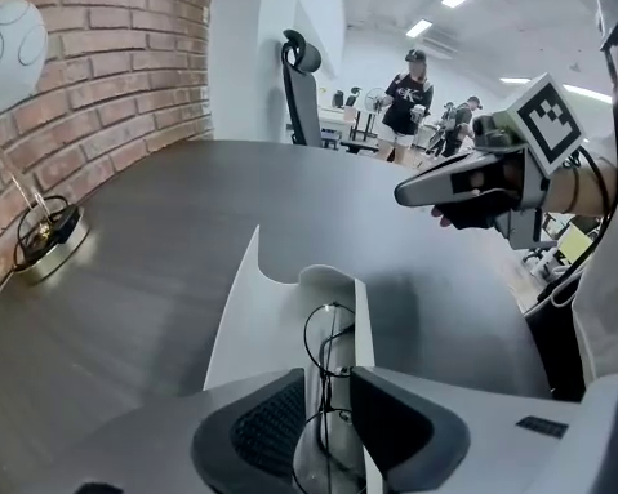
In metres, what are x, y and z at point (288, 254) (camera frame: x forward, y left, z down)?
(0.212, 0.023, 0.008)

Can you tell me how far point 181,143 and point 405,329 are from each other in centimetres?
74.8

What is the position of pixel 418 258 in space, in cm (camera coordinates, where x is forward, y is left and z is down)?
(22.9, -14.2, 1.2)

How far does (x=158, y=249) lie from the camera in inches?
8.02

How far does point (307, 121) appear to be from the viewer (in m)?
0.806

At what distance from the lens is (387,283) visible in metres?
0.193

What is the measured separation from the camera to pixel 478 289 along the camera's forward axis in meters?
0.198

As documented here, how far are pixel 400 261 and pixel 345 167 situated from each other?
0.311m

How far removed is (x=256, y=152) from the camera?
47.5 cm

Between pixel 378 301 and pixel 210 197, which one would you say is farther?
pixel 210 197

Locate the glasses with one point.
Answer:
(334, 338)

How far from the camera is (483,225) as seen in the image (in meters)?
0.170

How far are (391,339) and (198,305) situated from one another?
173 millimetres

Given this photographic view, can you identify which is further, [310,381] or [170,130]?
[170,130]

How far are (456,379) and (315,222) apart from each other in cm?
23.7

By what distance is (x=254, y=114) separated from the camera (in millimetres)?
699

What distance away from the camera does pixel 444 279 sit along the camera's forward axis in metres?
0.206

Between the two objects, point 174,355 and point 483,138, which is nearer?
point 174,355
